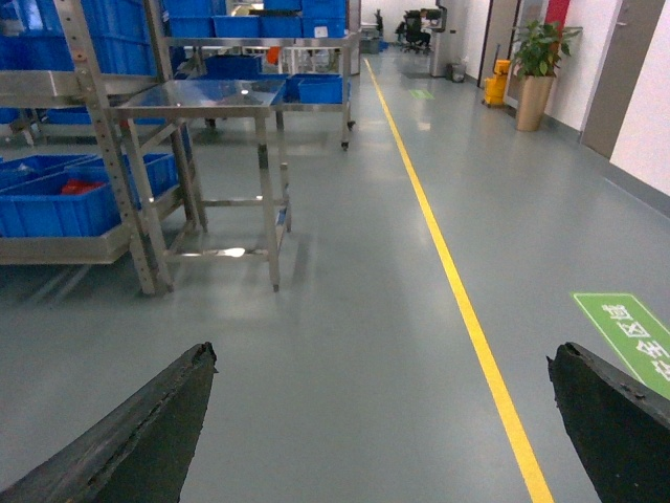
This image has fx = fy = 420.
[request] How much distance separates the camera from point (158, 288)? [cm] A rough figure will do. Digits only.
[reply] 182
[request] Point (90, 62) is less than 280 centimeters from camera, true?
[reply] yep
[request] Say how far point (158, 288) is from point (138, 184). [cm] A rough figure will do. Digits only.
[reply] 48
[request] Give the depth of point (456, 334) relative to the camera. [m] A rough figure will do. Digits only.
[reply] 1.61
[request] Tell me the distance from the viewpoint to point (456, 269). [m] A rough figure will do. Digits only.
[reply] 2.02
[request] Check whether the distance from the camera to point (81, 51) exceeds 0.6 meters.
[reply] yep
